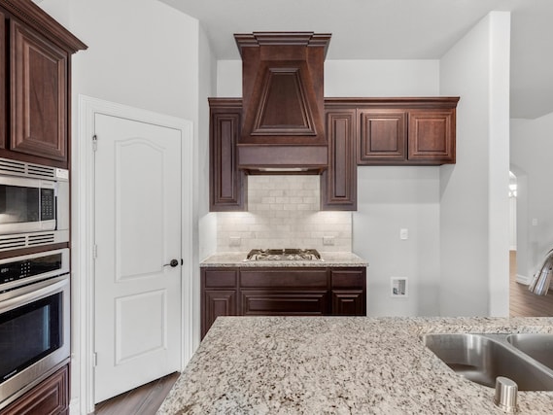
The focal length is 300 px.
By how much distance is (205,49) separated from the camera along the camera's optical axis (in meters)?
2.86

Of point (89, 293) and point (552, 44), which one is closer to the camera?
point (89, 293)

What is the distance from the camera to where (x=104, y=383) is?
7.24ft

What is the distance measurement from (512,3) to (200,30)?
2.63 m

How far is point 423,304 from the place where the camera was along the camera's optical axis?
10.9ft

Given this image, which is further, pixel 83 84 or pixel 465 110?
pixel 465 110

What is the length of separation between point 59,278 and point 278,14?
2604 mm

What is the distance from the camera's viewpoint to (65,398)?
6.05 ft

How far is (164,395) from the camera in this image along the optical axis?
229cm

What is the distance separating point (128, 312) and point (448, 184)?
325 centimetres

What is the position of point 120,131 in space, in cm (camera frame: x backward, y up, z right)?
(-226, 57, -116)

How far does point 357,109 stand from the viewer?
3.02 metres

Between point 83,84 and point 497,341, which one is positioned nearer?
point 497,341

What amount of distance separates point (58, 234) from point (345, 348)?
1.75 meters

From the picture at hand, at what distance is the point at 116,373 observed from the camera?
226 centimetres

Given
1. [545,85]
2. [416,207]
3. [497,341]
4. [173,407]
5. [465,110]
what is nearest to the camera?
[173,407]

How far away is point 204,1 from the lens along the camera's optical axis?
2426 millimetres

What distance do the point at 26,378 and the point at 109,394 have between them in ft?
2.81

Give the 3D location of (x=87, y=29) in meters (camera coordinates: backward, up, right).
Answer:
(-2.12, 1.25, -1.32)

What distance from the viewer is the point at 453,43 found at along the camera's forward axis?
9.76 ft

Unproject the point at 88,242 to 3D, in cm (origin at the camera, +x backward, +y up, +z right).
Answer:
(-214, -25, -133)

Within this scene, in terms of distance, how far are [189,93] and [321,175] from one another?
1.51 metres

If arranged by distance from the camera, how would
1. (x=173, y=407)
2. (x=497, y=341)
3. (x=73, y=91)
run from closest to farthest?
1. (x=173, y=407)
2. (x=497, y=341)
3. (x=73, y=91)
